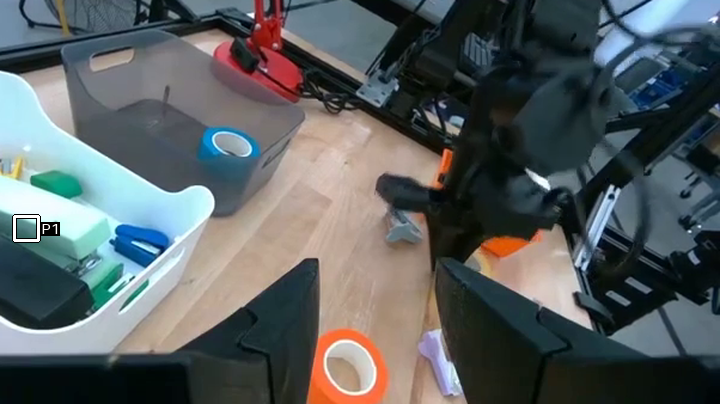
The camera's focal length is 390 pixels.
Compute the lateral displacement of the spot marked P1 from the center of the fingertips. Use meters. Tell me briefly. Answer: 0.199 m left.
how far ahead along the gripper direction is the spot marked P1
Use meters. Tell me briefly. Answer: I'd say 0.114 m.
